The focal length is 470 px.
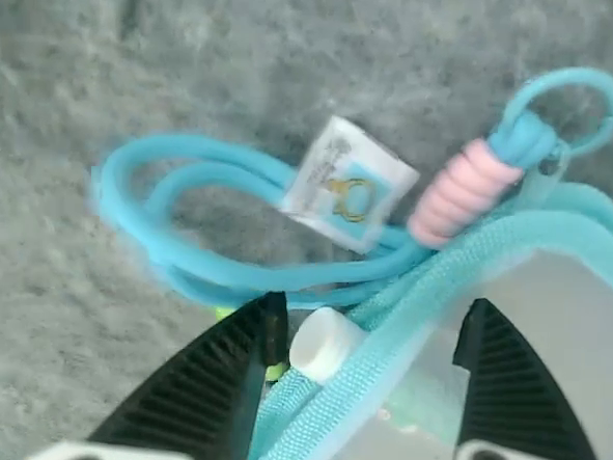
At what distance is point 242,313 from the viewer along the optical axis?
12.1 centimetres

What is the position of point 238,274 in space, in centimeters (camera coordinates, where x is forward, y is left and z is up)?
(13.0, 1.9, -1.2)

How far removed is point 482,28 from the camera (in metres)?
0.10

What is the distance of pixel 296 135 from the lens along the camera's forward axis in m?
0.12

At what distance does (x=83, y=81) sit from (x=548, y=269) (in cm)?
13.1

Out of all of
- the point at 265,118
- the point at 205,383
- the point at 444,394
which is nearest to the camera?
the point at 205,383

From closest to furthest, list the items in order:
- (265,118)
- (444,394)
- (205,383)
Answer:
(205,383) → (265,118) → (444,394)

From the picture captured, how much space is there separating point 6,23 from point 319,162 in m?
0.08

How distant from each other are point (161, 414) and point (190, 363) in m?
0.01

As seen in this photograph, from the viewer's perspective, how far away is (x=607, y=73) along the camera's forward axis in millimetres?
103

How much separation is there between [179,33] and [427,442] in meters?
0.15

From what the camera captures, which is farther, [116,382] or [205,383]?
[116,382]

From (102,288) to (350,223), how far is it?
0.264ft

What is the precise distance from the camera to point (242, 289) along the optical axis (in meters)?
0.14

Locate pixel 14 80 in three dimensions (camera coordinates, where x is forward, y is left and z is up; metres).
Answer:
(0.118, 0.072, 0.037)

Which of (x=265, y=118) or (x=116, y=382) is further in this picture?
(x=116, y=382)

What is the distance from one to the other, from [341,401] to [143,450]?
6.4 centimetres

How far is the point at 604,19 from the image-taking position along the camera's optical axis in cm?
9.8

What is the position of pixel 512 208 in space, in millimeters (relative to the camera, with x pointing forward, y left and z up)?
(119, -53, 6)

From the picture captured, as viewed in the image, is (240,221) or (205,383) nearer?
(205,383)

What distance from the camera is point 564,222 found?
0.12 m

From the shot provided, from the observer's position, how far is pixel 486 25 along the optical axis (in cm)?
10.1

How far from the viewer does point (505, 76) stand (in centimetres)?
10.6
